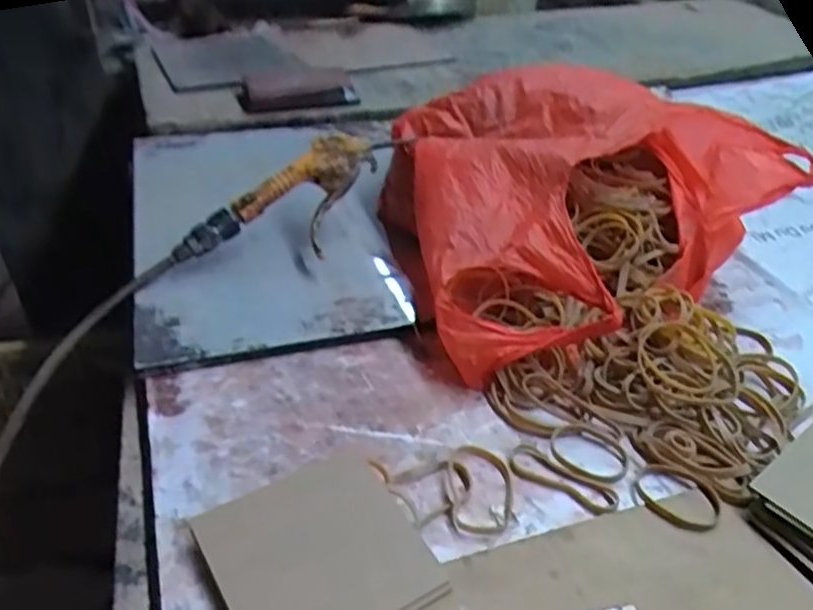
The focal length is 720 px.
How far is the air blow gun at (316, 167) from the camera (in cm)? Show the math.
Edges: (184, 261), (357, 136)
True size ≈ 18.5 cm
Size in the image = √((357 - 184)² + (261 - 136)²) = 213 px
Depth = focal length × true size / size in the image = 720 × 18.5 / 213 = 62.5 cm
